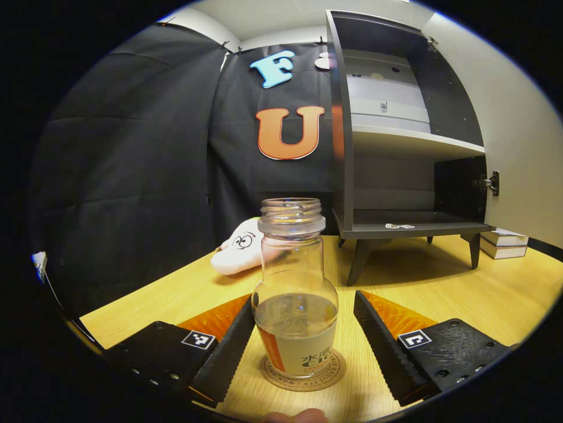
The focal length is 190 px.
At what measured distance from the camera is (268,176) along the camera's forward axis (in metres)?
0.763

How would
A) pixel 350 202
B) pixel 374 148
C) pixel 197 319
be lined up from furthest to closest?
1. pixel 374 148
2. pixel 350 202
3. pixel 197 319

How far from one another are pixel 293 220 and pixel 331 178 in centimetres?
65.0

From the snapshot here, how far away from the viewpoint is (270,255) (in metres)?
0.102

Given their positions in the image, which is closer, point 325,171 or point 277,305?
point 277,305

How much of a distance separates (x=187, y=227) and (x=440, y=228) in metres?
0.838

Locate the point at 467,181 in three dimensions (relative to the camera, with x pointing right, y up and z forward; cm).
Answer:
(45.4, 9.0, 28.5)

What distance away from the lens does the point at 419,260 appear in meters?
0.363

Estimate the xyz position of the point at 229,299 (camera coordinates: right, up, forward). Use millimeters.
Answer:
(-103, -180, 303)

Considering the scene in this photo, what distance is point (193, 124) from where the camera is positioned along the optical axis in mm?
693

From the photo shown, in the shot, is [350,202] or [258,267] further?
[258,267]

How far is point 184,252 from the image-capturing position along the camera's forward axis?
0.709m

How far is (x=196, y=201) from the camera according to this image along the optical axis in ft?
2.488

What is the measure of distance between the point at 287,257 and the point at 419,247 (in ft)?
1.793

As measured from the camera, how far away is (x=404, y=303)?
0.222 meters

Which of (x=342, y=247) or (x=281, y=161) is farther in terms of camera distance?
(x=281, y=161)

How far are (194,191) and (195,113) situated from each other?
0.408m

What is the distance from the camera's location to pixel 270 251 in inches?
3.97

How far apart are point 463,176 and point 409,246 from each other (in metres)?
0.293

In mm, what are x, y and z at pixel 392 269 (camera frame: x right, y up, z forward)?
(243, -150, 346)

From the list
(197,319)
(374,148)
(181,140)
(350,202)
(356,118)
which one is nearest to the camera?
(197,319)

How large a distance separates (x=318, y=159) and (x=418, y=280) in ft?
1.958

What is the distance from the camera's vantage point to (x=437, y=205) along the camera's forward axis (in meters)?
0.442
